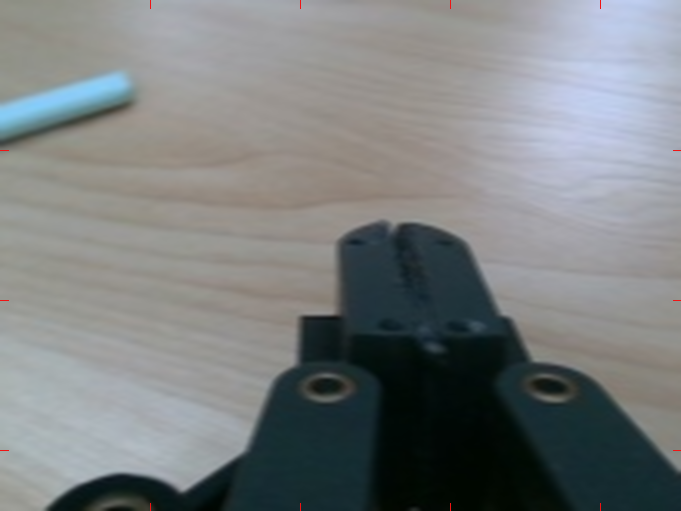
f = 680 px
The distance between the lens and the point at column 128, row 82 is 21.8 cm.
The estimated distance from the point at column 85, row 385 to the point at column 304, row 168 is 8.8 cm.
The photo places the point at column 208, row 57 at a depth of 24.0 cm.
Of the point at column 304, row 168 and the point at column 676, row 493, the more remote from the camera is the point at column 304, row 168.
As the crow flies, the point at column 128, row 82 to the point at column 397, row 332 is 17.2 cm.
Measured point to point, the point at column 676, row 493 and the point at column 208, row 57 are 21.9 cm apart.
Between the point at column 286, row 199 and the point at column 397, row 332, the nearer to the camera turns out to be the point at column 397, row 332.
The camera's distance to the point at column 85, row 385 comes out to 15.4 cm.
